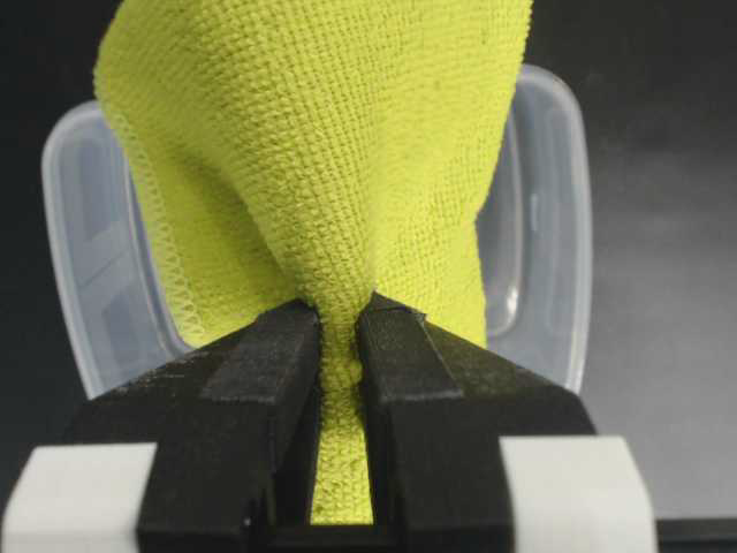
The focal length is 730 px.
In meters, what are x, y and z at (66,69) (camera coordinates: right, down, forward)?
(-0.130, -0.091, 0.328)

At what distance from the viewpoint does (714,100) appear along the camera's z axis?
0.34 m

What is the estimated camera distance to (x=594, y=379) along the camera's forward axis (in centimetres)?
37.4

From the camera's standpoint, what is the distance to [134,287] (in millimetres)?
331

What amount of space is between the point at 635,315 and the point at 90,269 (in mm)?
258

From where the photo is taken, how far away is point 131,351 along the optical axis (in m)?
0.33

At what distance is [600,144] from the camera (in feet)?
1.12

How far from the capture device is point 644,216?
1.153 ft

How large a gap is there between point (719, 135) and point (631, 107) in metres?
0.04

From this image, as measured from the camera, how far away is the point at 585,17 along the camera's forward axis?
1.089ft

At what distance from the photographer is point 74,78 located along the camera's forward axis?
0.33m

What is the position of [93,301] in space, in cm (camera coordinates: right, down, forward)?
(-11.0, 1.2, 30.8)

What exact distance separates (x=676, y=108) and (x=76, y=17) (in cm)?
27.5

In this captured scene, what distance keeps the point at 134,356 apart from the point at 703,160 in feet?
0.91

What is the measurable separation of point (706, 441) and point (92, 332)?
0.31 metres

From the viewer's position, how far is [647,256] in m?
0.36

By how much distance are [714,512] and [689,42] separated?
245 mm

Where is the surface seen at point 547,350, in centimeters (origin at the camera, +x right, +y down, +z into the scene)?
(8.5, 3.5, 32.3)
